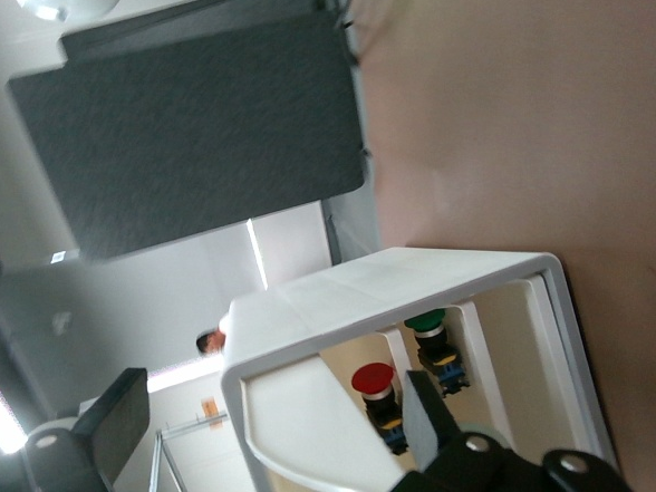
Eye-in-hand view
how far till the fingertips are even with the red-capped button at [374, 379]
About 0.206 metres, forward only.

Is the red-capped button at [374, 379] sitting left or right of the fingertips?
I'm going with right.

